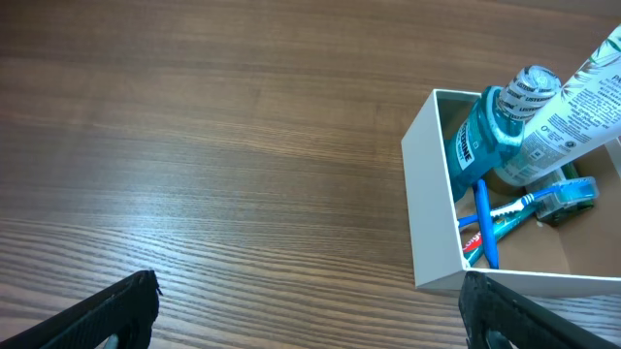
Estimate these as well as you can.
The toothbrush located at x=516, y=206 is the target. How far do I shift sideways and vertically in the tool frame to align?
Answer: It's 0.217 metres to the right and 0.103 metres down.
